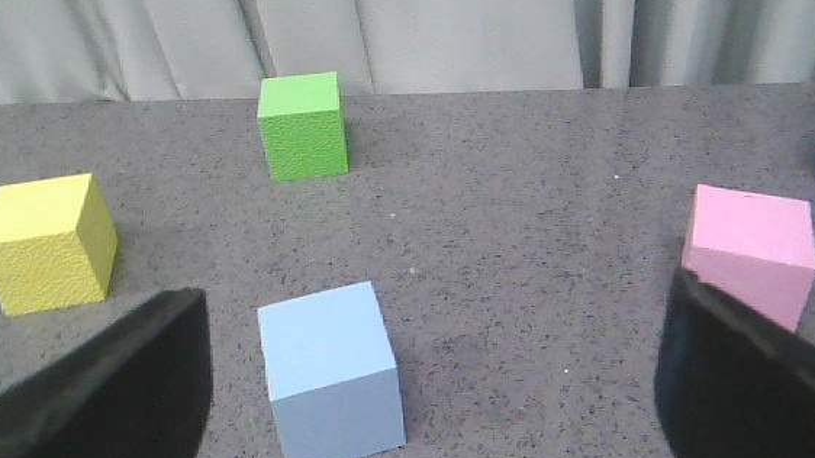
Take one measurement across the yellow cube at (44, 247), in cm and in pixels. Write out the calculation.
Physical size ≈ 8.4 cm
Edge pixels: (33, 181), (55, 308)
Size in pixels = √((55 - 33)² + (308 - 181)²) = 129 px
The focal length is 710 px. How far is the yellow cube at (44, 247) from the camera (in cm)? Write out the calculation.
Distance from the camera = focal length · physical size / size in pixels = 710 · 8.4 / 129 = 46.2 cm
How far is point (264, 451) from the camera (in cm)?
37.0
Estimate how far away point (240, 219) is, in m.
0.528
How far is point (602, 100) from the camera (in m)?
0.642
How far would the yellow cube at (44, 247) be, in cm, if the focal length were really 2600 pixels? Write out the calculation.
Distance from the camera = focal length · physical size / size in pixels = 2600 · 8.4 / 129 = 169.3 cm
